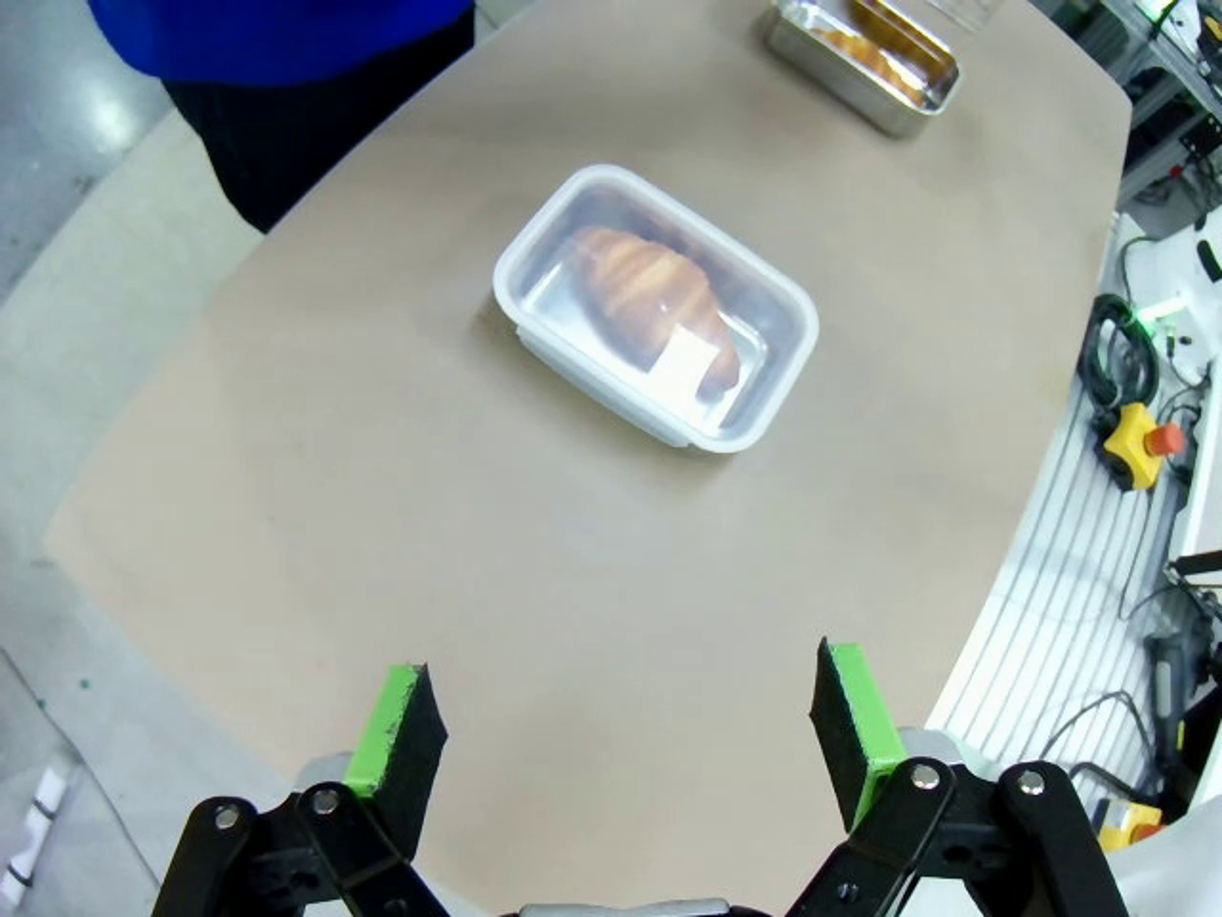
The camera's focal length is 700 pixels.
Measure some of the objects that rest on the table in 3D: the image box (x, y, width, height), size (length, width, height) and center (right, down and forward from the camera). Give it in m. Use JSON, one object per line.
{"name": "clear plastic food container", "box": [495, 166, 324, 287], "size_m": [0.195, 0.138, 0.057], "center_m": [0.027, -0.091, 0.450]}

